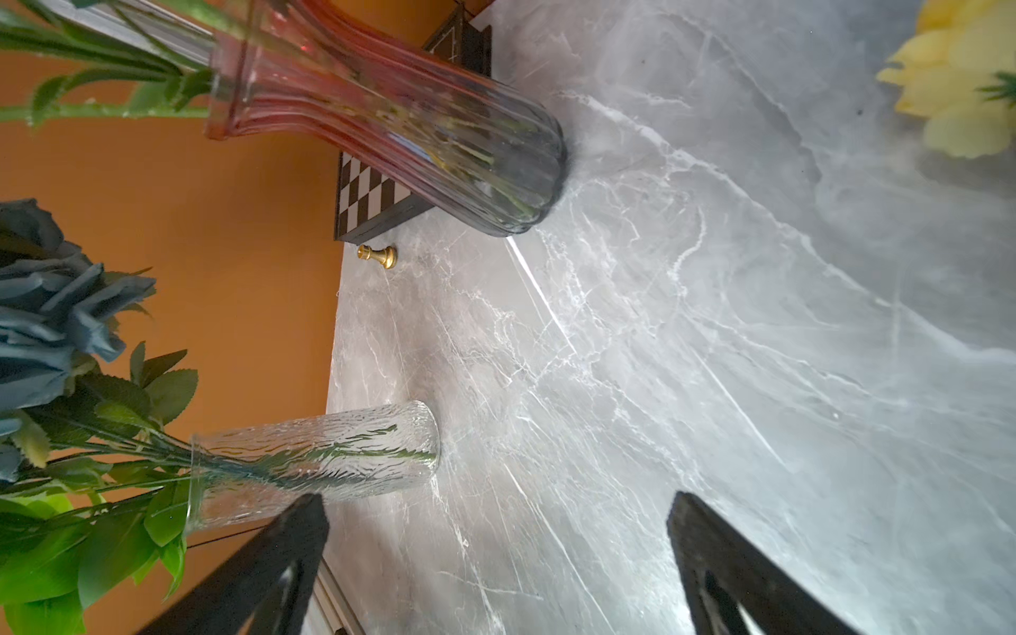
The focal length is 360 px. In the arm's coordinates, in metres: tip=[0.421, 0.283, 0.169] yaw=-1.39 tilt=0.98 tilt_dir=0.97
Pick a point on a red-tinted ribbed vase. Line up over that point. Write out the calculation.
Red-tinted ribbed vase: pixel (315, 75)
Spot straight below the gripper: (699, 441)
Gap right in the image ≈ -0.108 m
Gap up in the image ≈ 0.173 m
Image right, in the arm's axes = (cos(yaw), sin(yaw)) = (cos(-1.39), sin(-1.39)) = (0.180, -0.984)
Image up, in the arm's axes = (-sin(yaw), cos(yaw)) = (0.984, 0.180)
Move = gap right × image right + gap up × image up = -0.108 × (0.180, -0.984) + 0.173 × (0.984, 0.180) = (0.151, 0.137) m
New position = tip + move = (0.421, 0.283) + (0.151, 0.137) = (0.572, 0.420) m
Distance to move = √(0.151² + 0.137²) = 0.204 m
Lined up to begin with (within 0.02 m)? 0.204 ≥ 0.02, so no
